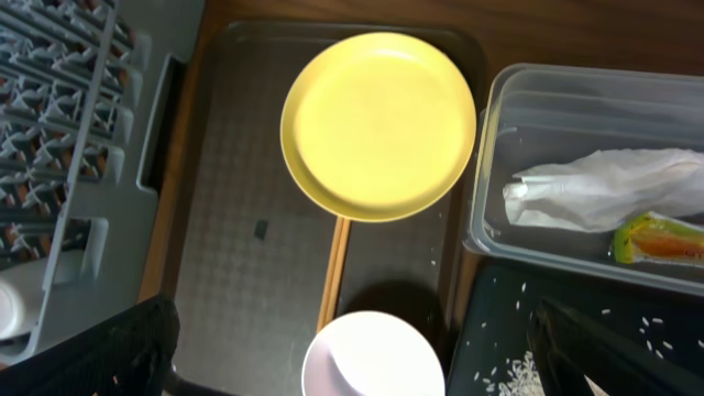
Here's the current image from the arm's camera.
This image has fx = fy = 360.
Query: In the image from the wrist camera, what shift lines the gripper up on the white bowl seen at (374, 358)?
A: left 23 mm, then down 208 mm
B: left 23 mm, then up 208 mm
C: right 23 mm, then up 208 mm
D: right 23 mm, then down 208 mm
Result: D: right 23 mm, then down 208 mm
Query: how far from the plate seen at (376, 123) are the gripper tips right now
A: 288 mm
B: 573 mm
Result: A: 288 mm
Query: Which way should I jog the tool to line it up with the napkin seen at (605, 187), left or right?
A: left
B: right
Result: B: right
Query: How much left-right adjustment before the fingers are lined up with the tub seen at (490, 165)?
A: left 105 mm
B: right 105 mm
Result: B: right 105 mm
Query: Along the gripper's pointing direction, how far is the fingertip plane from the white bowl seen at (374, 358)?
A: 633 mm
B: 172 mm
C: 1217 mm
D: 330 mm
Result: B: 172 mm
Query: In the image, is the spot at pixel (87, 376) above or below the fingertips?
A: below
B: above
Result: A: below
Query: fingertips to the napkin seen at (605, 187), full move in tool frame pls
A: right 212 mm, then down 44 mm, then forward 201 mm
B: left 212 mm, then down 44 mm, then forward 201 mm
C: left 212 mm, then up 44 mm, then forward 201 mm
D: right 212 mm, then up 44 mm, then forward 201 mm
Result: A: right 212 mm, then down 44 mm, then forward 201 mm
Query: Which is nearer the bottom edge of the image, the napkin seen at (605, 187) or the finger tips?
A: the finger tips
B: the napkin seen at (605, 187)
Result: A: the finger tips
